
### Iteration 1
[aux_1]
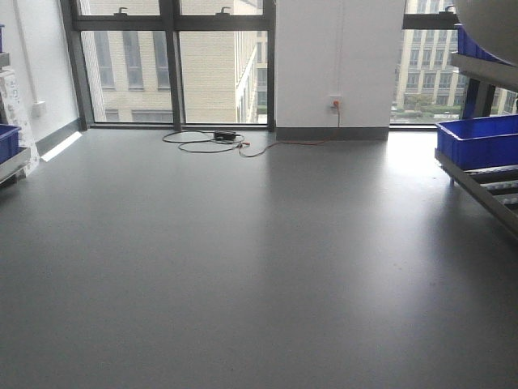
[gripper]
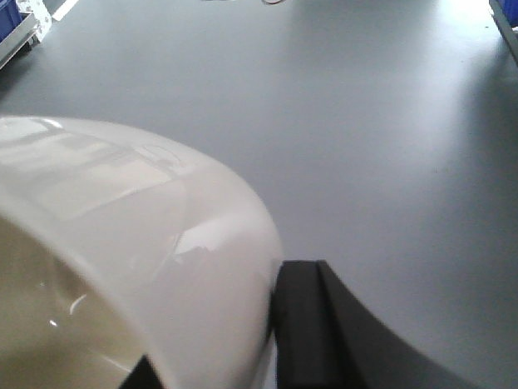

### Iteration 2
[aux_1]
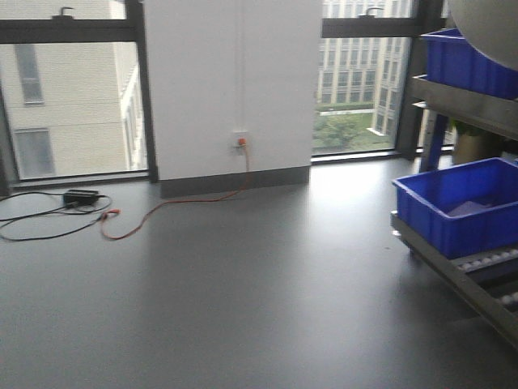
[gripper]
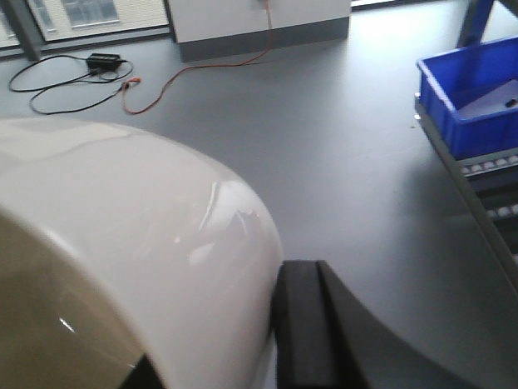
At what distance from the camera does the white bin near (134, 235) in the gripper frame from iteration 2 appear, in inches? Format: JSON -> {"value_in": 3.3}
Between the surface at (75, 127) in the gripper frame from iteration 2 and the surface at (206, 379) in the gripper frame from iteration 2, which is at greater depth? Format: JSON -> {"value": "surface at (75, 127) in the gripper frame from iteration 2"}
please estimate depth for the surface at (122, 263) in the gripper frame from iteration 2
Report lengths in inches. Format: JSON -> {"value_in": 3.0}
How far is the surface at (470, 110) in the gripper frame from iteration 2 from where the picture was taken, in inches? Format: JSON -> {"value_in": 105.2}
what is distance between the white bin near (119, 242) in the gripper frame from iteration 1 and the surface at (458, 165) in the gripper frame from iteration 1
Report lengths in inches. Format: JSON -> {"value_in": 61.2}
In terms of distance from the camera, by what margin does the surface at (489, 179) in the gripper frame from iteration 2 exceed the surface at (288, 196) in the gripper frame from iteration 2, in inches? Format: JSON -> {"value_in": 39.7}
